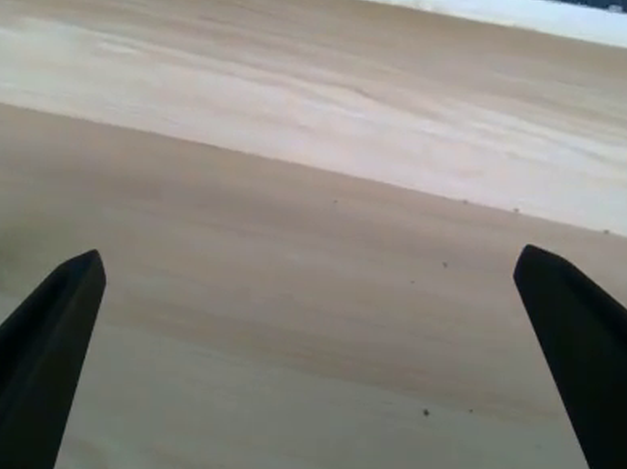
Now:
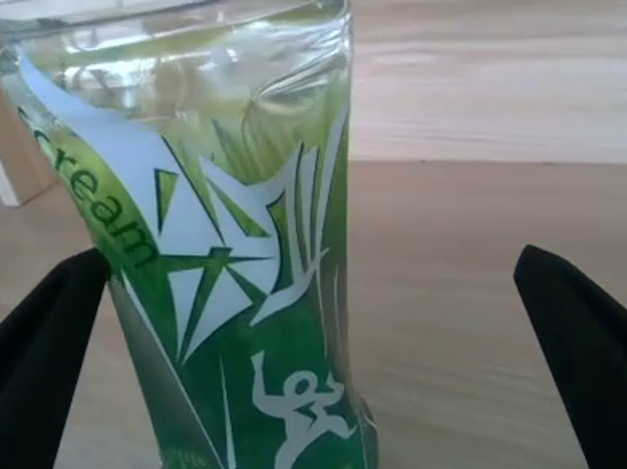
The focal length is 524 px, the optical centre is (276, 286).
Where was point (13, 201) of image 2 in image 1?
out of view
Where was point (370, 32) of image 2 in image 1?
[100, 24]
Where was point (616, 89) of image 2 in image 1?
[252, 106]
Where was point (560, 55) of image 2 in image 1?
[219, 75]
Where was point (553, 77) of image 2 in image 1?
[216, 89]
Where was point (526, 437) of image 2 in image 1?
hidden
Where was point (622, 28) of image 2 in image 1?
[253, 67]
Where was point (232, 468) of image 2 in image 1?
out of view
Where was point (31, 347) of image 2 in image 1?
on the gripper
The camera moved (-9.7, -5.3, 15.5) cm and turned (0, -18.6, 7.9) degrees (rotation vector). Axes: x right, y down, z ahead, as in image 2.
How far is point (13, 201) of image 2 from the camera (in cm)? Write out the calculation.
Same point in image 1: out of view, so can't triangulate
Depth by eye ≈ 44.9 cm
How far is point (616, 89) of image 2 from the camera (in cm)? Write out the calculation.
Same point in image 1: (252, 106)
Lens distortion: small
Without the rotation = (252, 106) rotated by (0, 18.6, -7.9) degrees = (399, 94)
Disparity in x = 399 - 616 = -217 px
Pixels from centre = 399 - 276 = 123 px
Depth = (focal length * move right - pixels from centre * move ahead) / disparity = (524 * (-9.7) - 123 * 15.5) / (-217) = (-5082.8 - 1906.5) / (-217) = -6989.3 / (-217) = 32.2 cm
